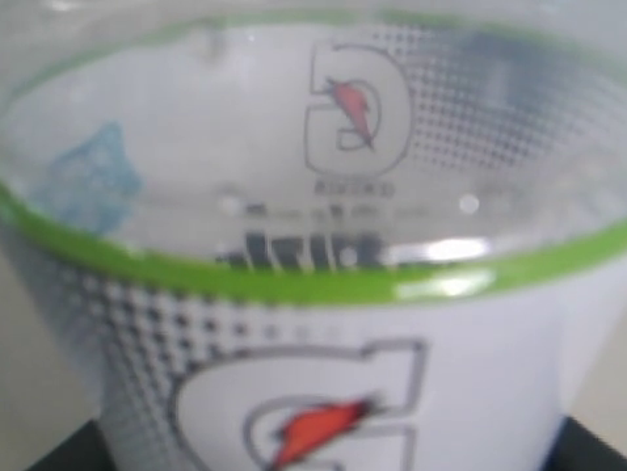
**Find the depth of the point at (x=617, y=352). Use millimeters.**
246

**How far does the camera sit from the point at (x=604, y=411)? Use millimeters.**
227

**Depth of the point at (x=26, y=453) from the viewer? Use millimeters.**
195

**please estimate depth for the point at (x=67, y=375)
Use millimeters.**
215

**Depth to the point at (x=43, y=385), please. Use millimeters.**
212

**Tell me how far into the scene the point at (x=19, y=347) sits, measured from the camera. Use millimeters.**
221

